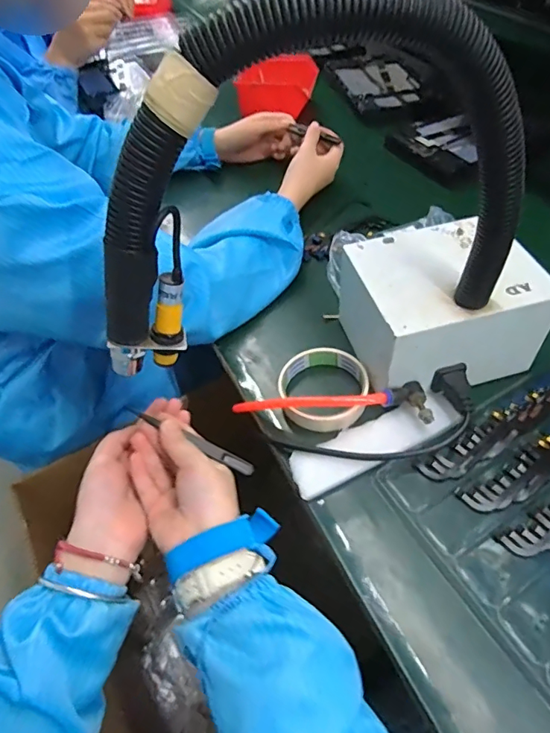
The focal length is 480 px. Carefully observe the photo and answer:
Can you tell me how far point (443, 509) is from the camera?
0.390m

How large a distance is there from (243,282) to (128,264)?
0.239m

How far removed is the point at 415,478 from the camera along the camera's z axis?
407 millimetres

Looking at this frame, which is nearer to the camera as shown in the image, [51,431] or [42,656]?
[42,656]

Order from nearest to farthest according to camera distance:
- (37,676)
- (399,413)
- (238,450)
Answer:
(37,676)
(399,413)
(238,450)

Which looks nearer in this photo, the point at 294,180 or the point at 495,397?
the point at 495,397

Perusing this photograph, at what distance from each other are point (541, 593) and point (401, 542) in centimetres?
10.4

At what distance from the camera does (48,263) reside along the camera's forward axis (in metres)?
0.407

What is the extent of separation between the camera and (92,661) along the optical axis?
318 millimetres

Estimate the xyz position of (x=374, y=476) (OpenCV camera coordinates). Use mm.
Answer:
(85, 94, 411)

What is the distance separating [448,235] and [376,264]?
3.20 inches

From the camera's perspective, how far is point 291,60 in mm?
869

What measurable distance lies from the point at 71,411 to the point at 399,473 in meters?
0.431

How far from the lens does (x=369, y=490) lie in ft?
1.331

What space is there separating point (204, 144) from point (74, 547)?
0.608 m

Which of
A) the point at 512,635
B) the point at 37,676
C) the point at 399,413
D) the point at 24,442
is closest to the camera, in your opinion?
the point at 37,676

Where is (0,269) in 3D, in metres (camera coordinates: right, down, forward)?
(-0.223, -0.079, 0.395)

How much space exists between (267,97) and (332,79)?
0.177m

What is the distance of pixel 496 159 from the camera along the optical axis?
0.966 feet

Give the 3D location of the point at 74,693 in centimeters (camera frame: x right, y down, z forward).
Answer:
(-12.5, 20.5, 30.9)

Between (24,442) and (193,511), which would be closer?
(193,511)

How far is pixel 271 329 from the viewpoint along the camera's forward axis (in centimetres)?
56.4

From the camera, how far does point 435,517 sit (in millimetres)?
386
